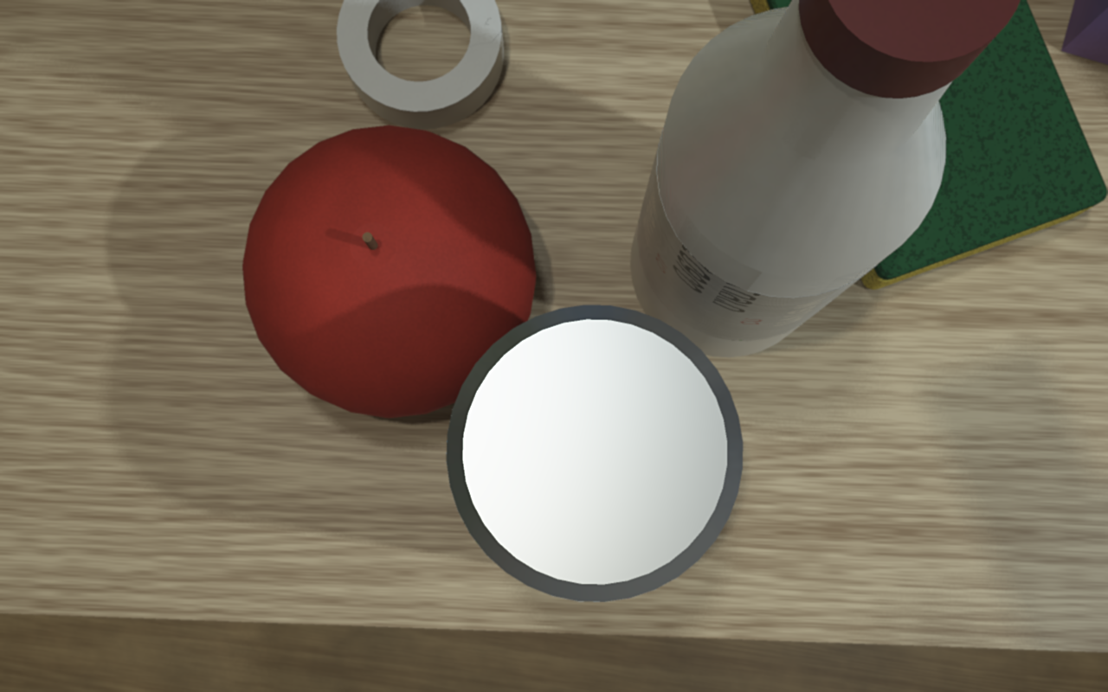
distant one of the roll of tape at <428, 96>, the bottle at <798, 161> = roll of tape
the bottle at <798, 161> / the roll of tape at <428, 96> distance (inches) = 7
